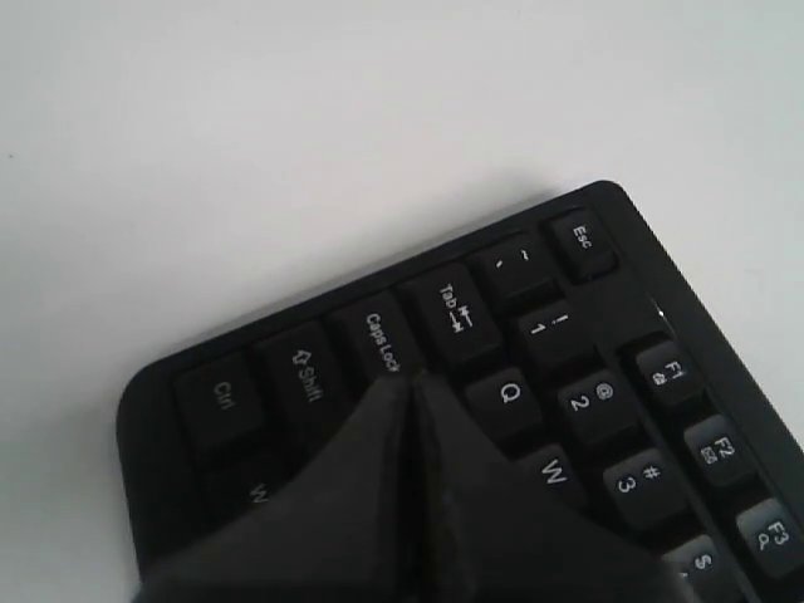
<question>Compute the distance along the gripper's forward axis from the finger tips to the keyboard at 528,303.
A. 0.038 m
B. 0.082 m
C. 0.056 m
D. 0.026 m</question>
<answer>A. 0.038 m</answer>
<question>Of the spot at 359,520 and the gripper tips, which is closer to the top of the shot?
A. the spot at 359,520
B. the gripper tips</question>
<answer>B. the gripper tips</answer>
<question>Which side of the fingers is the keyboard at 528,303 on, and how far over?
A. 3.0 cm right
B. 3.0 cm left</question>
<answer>A. 3.0 cm right</answer>
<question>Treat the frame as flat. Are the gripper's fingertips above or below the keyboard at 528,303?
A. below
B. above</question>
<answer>A. below</answer>
